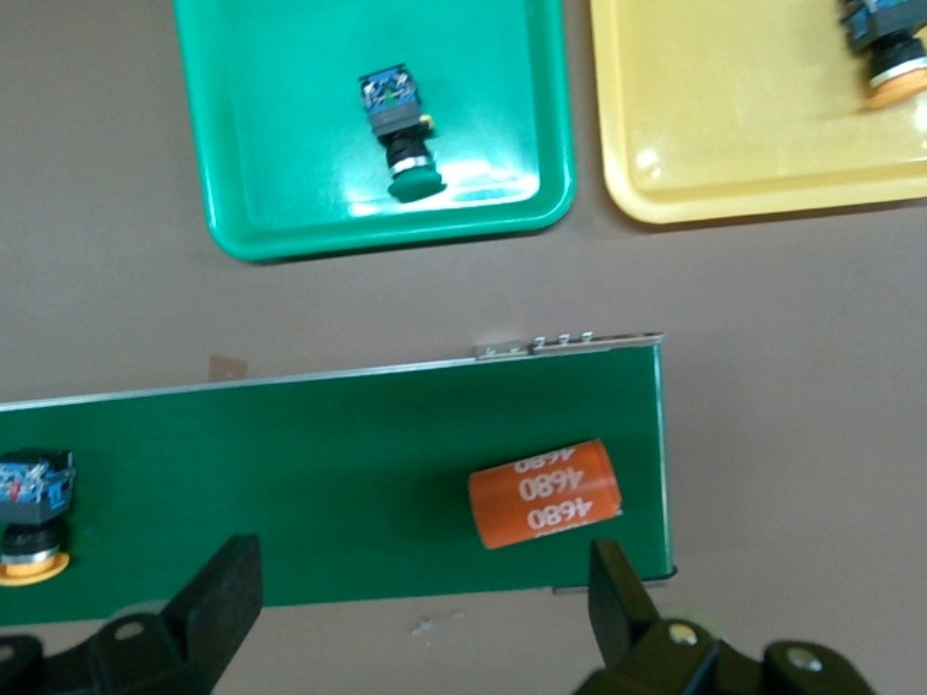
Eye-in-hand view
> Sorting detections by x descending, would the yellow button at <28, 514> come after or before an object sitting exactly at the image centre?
After.
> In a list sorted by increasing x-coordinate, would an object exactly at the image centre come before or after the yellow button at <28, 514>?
After.
